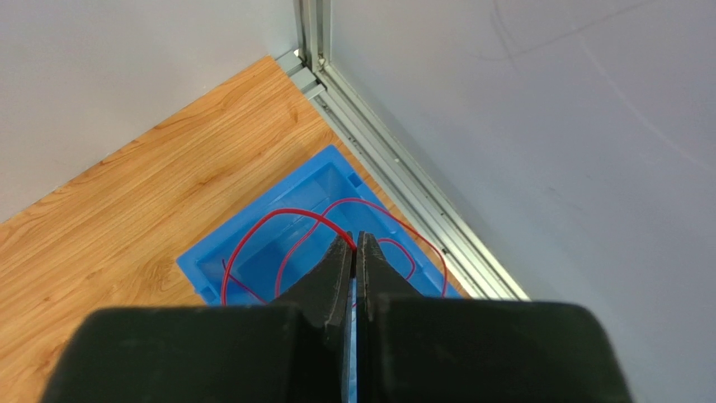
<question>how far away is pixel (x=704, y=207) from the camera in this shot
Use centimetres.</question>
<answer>Maybe 19.2 cm.</answer>
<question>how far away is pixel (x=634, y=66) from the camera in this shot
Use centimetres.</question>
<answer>Maybe 17.8 cm.</answer>
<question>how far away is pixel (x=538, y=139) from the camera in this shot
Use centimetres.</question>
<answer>Maybe 26.1 cm.</answer>
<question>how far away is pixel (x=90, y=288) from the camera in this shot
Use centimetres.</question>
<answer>Maybe 36.2 cm.</answer>
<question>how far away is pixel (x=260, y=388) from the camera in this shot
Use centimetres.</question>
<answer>Maybe 3.0 cm.</answer>
